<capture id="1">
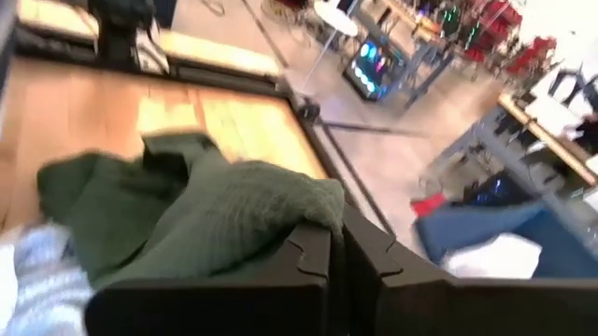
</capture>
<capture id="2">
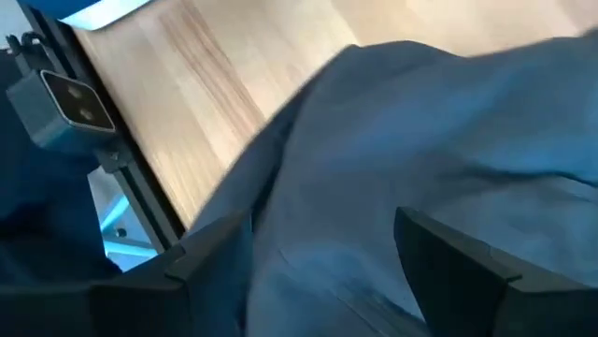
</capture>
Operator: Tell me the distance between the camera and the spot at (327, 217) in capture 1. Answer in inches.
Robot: 3.4
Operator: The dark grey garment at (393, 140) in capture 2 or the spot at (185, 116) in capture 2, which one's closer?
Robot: dark grey garment at (393, 140) in capture 2
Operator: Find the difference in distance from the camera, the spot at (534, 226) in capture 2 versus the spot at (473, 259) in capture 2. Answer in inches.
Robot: 5.2
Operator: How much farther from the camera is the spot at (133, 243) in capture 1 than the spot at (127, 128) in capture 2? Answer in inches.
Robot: 2.4
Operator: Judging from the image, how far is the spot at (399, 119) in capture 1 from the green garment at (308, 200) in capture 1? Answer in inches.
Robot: 141.1
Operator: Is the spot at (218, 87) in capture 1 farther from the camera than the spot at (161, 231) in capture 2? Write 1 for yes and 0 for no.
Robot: 1
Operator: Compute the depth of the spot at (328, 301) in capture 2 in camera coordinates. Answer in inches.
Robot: 8.0
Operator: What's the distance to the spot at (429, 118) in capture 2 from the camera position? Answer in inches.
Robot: 7.9
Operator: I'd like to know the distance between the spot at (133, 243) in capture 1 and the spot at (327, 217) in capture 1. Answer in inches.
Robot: 11.6
